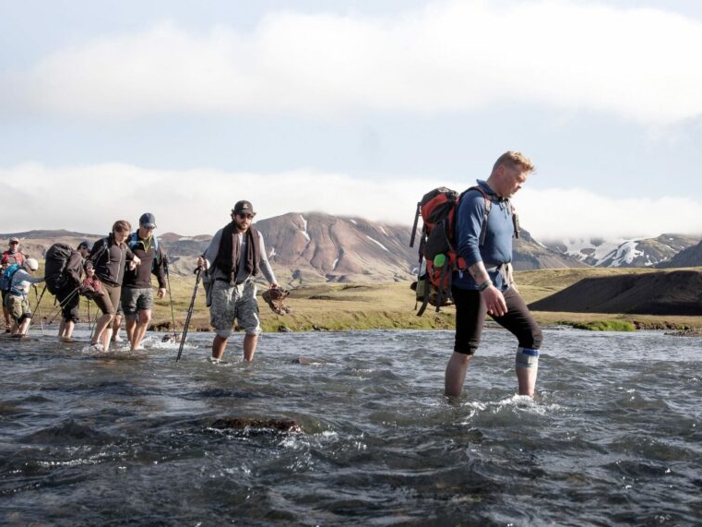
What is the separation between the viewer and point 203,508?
15.5 ft

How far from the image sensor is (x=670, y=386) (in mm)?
11745

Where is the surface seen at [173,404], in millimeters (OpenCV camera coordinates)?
(-2375, 1893, 8763)

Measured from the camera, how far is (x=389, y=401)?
956 cm

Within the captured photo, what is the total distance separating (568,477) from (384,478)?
1.61 m

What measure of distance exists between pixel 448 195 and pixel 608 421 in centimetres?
371

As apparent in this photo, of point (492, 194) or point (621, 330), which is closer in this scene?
point (492, 194)

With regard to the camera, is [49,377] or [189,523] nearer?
[189,523]

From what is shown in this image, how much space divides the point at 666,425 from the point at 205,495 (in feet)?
18.6

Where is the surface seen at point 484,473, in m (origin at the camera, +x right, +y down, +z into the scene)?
(1.16, 1.82, 5.68)

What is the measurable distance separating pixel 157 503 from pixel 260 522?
0.86 meters

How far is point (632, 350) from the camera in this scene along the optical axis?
24103 millimetres

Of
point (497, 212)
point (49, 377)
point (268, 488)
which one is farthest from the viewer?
point (49, 377)

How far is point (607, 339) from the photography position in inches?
1303

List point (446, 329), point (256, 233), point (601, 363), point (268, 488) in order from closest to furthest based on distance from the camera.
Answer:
point (268, 488) → point (256, 233) → point (601, 363) → point (446, 329)

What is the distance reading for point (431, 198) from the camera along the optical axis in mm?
9630

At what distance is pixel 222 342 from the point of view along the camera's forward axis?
13748 mm

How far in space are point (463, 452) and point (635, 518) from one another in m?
1.89

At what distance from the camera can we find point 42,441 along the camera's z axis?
6553 millimetres

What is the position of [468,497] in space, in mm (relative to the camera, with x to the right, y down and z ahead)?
(905, 1810, 5041)

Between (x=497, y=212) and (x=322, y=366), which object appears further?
(x=322, y=366)

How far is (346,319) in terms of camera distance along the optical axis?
4263 cm

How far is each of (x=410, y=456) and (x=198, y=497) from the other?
7.09ft
